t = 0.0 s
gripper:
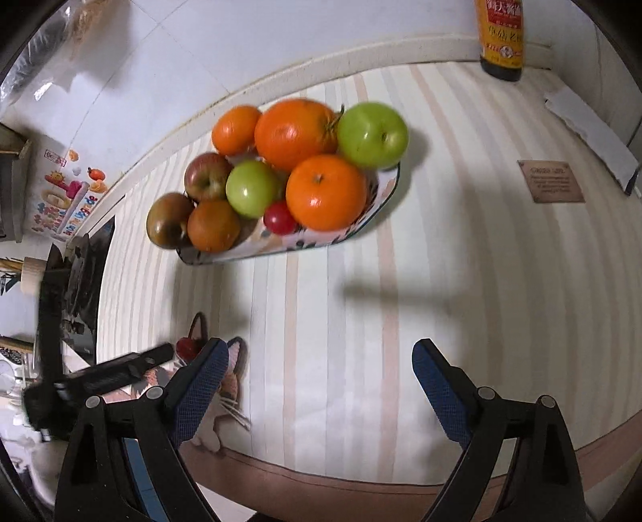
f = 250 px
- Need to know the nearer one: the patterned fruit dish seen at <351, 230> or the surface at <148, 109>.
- The patterned fruit dish seen at <351, 230>.
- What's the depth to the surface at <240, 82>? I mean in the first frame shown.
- 11.2 inches.
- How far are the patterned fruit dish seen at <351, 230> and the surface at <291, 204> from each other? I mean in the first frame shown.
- 1.9 inches.
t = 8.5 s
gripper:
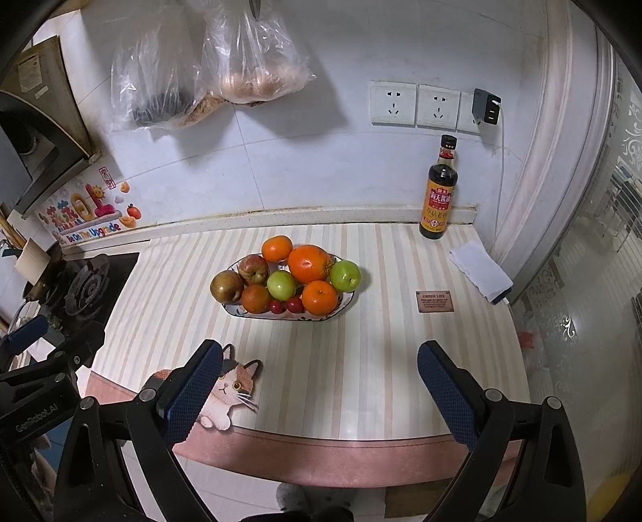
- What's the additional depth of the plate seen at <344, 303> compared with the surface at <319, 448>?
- 5.0 inches.
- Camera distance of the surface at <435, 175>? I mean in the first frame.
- 7.5 inches.
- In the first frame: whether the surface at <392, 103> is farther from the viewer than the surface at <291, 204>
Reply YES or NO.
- YES.
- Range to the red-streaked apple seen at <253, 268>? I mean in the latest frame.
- 17.9 inches.
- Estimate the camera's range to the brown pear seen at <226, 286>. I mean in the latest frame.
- 16.4 inches.
